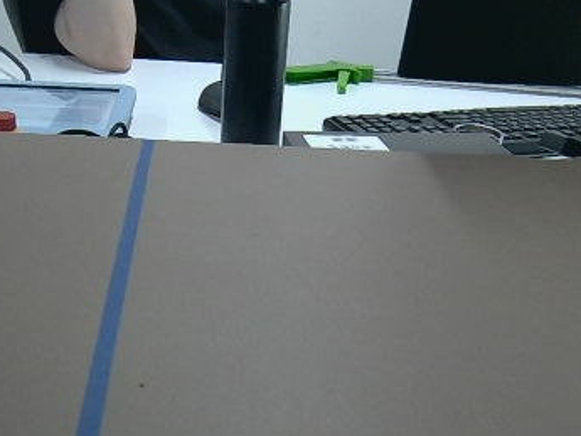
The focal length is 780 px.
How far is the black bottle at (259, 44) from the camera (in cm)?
85.8
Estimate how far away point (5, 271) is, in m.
0.450
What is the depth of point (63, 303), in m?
0.424
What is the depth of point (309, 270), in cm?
47.6
